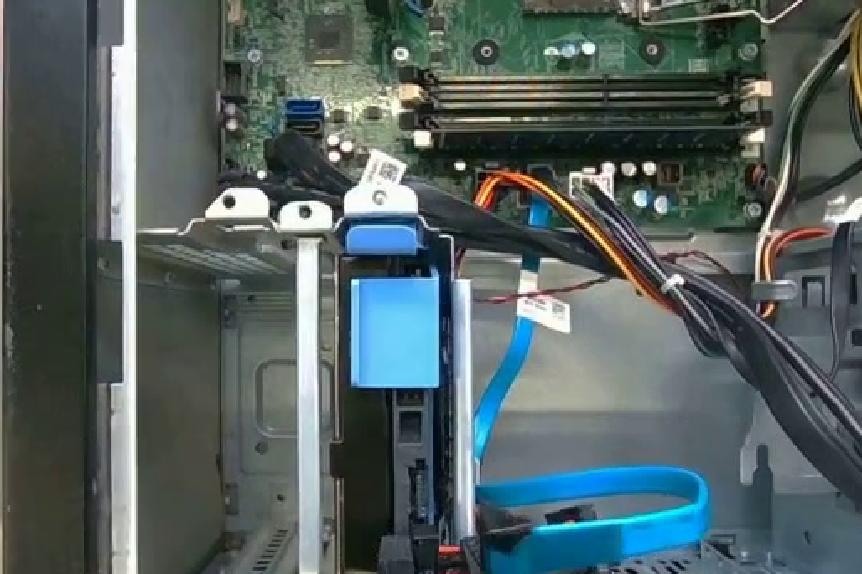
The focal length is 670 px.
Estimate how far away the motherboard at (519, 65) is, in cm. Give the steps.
Real size ~ 24.3 cm
Edge pixels: (222, 65), (762, 65)
Apparent size = 762 - 222 = 540 px
Depth = focal length * real size / apparent size = 670 * 24.3 / 540 = 30.1 cm
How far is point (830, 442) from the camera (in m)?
0.191
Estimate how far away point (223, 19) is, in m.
0.301
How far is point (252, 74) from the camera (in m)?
0.301
